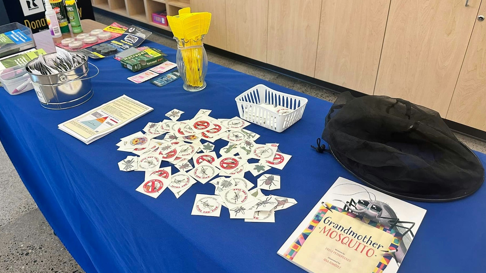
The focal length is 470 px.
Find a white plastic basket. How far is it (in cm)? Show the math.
Position in the image: (267, 106)
Opposite edges: (234, 100), (302, 112)
Size in pixels = √((302 − 234)² + (112 − 100)²) = 69 px
True size ≈ 20.0 cm
Depth = focal length × true size / size in pixels = 470 × 20.0 / 69 = 136.2 cm
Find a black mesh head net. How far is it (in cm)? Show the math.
Position in the image: (401, 148)
Opposite edges: (327, 115), (480, 184)
Size in pixels = √((480 − 327)² + (184 − 115)²) = 168 px
True size ≈ 40.2 cm
Depth = focal length × true size / size in pixels = 470 × 40.2 / 168 = 112.5 cm
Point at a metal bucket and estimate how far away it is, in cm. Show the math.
Position in the image: (63, 85)
Opposite edges: (34, 90), (98, 72)
Size in pixels = √((98 − 34)² + (90 − 72)²) = 66 px
True size ≈ 20.6 cm
Depth = focal length × true size / size in pixels = 470 × 20.6 / 66 = 146.7 cm
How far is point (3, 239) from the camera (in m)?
1.856
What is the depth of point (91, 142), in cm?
132.3
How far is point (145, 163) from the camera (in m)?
1.228
